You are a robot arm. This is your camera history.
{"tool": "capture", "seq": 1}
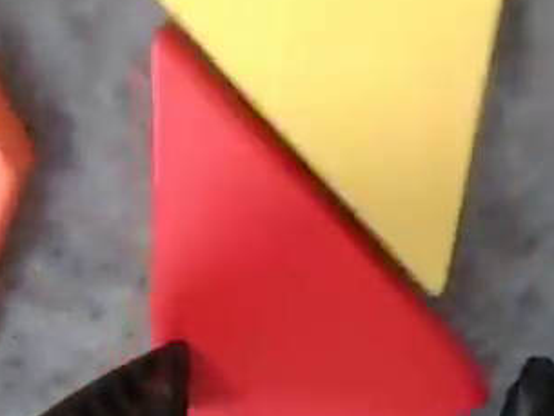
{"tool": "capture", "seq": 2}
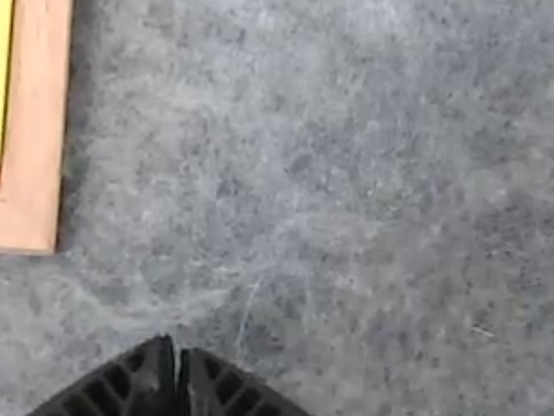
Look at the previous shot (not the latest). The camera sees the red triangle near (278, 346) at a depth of 0.12 meters.
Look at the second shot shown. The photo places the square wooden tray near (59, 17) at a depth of 0.14 meters.
